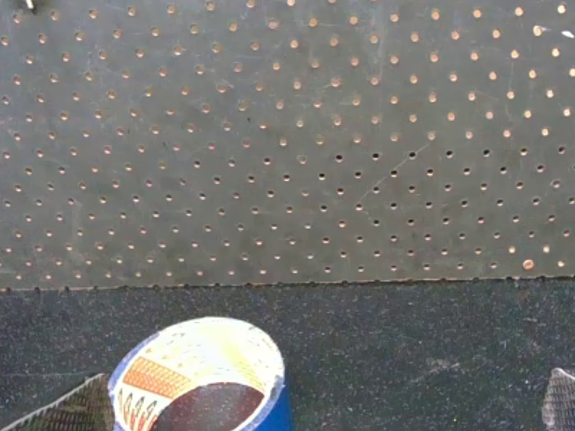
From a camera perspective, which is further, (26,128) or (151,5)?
(26,128)

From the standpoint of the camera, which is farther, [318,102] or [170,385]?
[318,102]

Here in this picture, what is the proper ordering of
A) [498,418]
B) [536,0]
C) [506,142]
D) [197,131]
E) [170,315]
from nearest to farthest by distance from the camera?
[498,418], [536,0], [506,142], [197,131], [170,315]

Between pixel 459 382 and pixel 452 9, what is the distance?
22.5 centimetres

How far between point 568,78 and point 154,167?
28.7 centimetres

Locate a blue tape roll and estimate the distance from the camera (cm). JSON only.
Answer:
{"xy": [204, 401], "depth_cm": 28.4}

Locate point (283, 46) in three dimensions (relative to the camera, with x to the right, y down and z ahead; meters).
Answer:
(-0.001, -0.108, 0.306)

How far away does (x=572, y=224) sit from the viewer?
0.32 m

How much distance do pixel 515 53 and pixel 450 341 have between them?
18.8 centimetres

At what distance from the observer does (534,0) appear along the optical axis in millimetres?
270

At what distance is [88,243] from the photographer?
392mm

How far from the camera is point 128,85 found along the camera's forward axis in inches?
13.18

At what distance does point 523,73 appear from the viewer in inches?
11.32

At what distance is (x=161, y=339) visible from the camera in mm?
267

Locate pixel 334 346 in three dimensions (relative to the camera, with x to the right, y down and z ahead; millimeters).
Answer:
(32, 88, 312)

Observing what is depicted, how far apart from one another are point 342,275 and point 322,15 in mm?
188

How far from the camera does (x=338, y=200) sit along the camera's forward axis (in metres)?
0.34

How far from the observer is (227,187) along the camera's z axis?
1.160 ft
